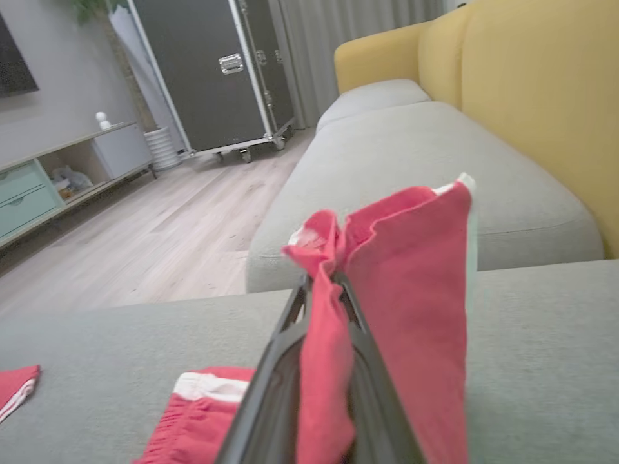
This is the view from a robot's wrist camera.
What is the depth value of the spot at pixel column 418, row 293 (m)? Number only.

0.131

What's the camera depth reading for the spot at pixel column 215, row 108 (m)? Number only.

2.474

Does the gap between the lens and the spot at pixel column 89, row 181 exceed 1.2 meters? True or false?

true

Which of the two, the spot at pixel column 503, row 407 or the spot at pixel column 155, row 166, is further from the camera?

spot at pixel column 155, row 166

From this vantage point, how far off is the spot at pixel column 167, row 433 (m)? Number only.

0.162

From where this photo was taken, how far away is the spot at pixel column 135, row 405 (m)? Number only.

0.245

Estimate the true distance between the spot at pixel column 167, row 433 and the spot at pixel column 418, row 293. (Unit: m) Number only.

0.150

